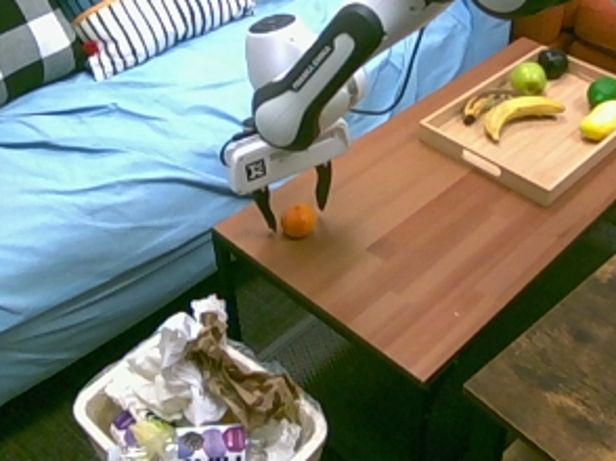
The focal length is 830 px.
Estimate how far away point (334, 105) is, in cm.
110.1
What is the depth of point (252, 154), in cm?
122.3
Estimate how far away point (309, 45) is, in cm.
114.0
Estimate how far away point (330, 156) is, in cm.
130.4
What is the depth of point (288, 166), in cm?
126.9
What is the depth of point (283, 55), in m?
1.148
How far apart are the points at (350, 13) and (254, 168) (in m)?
0.363
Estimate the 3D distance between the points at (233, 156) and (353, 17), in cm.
35.0
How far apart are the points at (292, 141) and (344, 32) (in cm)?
17.6
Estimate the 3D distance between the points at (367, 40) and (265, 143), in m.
0.325
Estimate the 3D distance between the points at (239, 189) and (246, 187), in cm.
1.0
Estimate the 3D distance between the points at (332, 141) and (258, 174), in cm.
12.7
